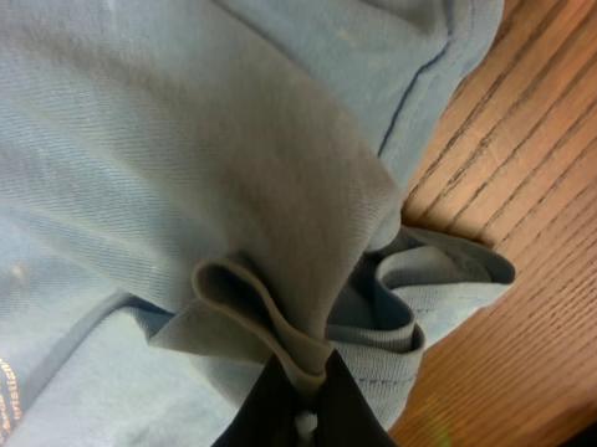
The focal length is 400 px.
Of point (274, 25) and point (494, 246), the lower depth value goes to point (274, 25).
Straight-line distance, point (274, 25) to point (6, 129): 9.4 cm.
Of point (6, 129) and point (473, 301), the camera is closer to point (6, 129).
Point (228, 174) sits 13.6 cm from the camera.
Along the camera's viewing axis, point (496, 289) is 14.9 cm out.
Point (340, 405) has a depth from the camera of 6.5 cm.
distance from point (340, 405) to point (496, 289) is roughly 10.8 cm
